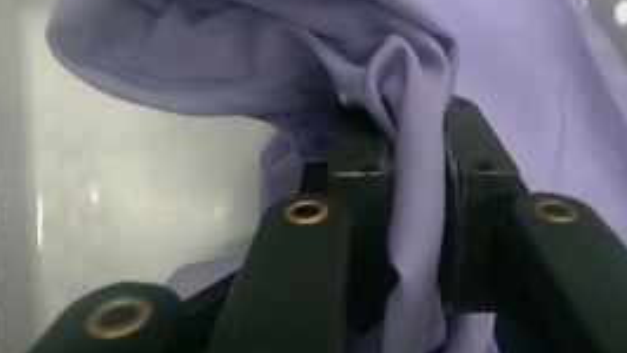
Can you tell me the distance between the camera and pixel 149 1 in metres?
0.119

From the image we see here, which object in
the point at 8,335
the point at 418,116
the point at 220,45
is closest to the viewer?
the point at 418,116

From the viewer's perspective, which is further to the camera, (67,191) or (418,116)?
(67,191)

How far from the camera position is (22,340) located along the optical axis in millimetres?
152

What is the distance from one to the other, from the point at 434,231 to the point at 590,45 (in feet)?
0.379

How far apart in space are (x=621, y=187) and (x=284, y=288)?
12.5 cm

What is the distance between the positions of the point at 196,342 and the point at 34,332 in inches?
4.44

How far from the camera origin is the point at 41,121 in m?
0.182

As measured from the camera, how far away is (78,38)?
115 mm

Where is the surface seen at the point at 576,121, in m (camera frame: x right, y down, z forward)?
(0.084, -0.018, 0.154)

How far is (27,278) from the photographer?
16.1 cm

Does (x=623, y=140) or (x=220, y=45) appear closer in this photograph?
(x=220, y=45)

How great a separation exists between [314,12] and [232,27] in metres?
0.021

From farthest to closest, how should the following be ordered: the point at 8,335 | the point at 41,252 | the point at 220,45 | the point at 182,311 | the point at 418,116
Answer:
1. the point at 41,252
2. the point at 8,335
3. the point at 220,45
4. the point at 418,116
5. the point at 182,311

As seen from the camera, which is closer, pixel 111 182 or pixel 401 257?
pixel 401 257

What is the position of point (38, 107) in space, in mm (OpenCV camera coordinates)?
(-91, -24, 183)

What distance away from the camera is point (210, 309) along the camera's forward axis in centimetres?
7.4

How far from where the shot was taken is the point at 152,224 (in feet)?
0.558

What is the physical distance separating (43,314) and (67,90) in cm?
7.4

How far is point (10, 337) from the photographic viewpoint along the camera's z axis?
14.7cm

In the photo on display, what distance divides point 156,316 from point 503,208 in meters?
0.053

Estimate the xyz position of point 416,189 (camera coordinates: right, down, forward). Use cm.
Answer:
(1.8, 0.2, 8.7)

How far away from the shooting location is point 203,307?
0.073 m
